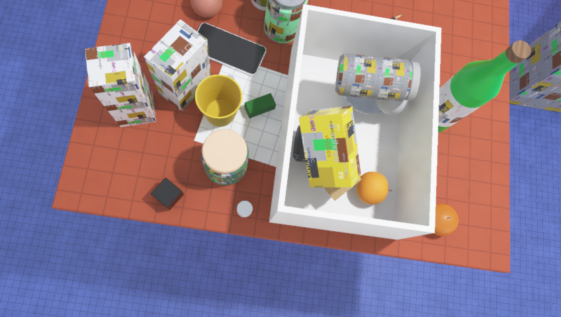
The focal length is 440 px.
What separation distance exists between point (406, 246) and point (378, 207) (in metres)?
0.094

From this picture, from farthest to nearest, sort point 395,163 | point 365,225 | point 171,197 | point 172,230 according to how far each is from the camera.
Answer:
1. point 172,230
2. point 395,163
3. point 171,197
4. point 365,225

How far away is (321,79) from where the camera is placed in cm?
94.7

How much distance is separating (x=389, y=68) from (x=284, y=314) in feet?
3.839

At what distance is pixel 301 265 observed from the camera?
5.600 ft

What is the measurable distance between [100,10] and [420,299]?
178.2 centimetres

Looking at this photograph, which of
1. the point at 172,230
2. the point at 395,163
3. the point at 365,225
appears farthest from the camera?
the point at 172,230

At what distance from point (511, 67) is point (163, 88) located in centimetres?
60.3

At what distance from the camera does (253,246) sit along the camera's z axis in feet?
5.597

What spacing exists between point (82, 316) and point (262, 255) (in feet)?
2.234

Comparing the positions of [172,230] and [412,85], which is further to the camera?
[172,230]

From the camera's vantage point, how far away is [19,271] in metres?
1.596

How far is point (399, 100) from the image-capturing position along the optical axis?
0.800m

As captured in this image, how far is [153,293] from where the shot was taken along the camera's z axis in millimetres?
1625

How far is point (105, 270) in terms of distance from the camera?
1628 millimetres

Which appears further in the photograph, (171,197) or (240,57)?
(240,57)

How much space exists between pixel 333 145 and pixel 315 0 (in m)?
0.435

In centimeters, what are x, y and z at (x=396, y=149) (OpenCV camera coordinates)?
(24.5, -1.9, 92.6)

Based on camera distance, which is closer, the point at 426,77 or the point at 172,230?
the point at 426,77

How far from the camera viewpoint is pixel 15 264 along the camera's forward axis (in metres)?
1.601

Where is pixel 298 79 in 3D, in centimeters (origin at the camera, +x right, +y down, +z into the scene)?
(3.1, -13.7, 75.9)

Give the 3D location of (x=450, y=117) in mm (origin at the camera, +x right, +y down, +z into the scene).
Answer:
(332, -80, 860)

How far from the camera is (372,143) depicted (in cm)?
92.4
